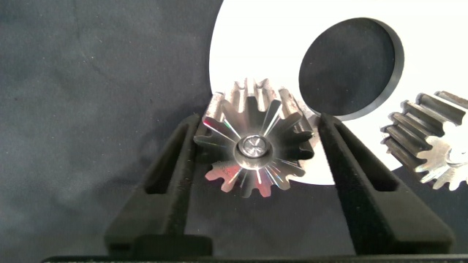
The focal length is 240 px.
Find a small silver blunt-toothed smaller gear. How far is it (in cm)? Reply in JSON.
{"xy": [426, 142], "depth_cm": 10.6}
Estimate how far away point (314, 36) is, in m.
0.11
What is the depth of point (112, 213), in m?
0.17
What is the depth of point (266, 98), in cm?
10.0
